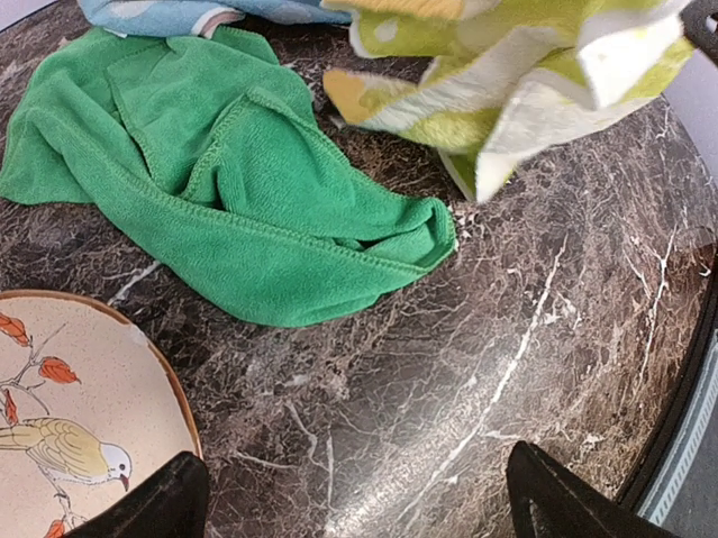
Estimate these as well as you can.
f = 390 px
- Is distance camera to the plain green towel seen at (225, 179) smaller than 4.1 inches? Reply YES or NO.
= NO.
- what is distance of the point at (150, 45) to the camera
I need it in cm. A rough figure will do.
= 23
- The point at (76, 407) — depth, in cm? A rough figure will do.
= 17
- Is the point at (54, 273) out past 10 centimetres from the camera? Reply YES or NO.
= YES.
